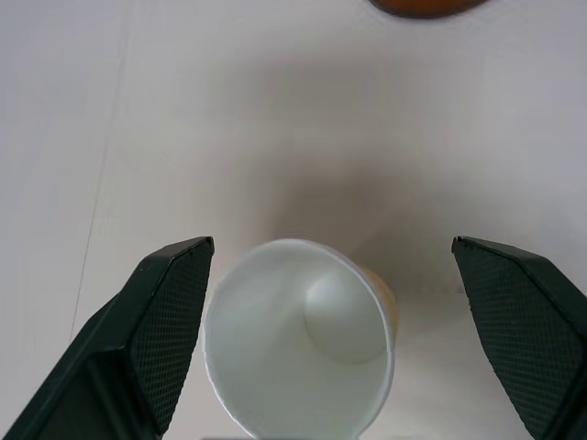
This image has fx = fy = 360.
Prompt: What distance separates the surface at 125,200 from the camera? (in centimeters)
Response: I'd say 28.3 centimeters.

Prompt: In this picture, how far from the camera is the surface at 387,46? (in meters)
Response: 0.204 meters from the camera.

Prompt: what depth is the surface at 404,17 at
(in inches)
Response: Close to 7.9 inches.

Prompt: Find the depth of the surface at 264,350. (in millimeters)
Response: It's 167 millimeters away.

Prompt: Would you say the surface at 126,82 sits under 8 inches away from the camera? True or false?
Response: False

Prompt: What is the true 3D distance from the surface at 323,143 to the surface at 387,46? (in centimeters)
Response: 6.5 centimeters

